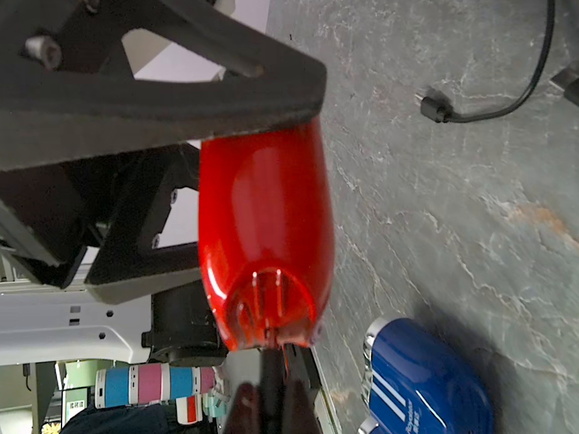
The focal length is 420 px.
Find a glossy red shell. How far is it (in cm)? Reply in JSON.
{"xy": [264, 233], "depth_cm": 8.6}
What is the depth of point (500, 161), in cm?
18.5
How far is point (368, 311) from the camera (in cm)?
29.3
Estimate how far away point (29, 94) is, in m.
0.08
